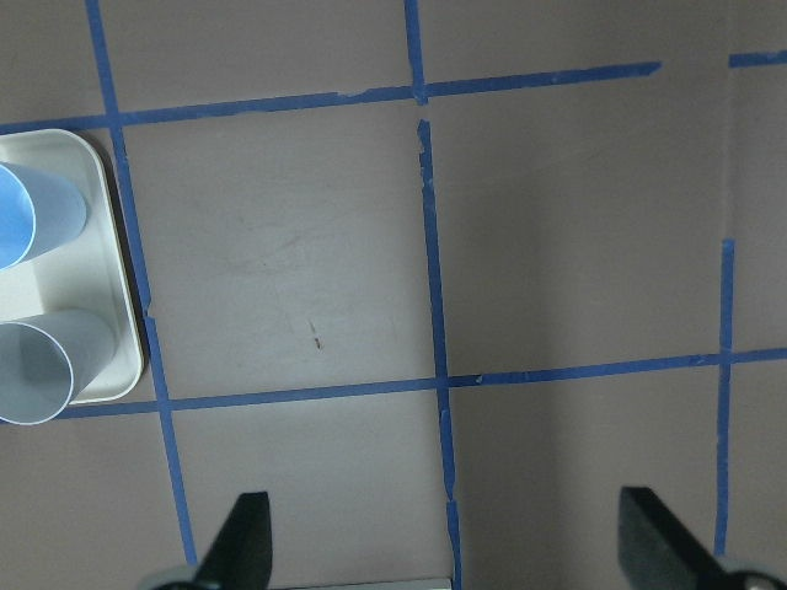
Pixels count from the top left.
[INFO] the IKEA cup at x=67, y=347 forward separation from the gripper tips along the approach axis (mm): 240
[INFO] the IKEA cup at x=67, y=347 side relative to gripper (left/right): left
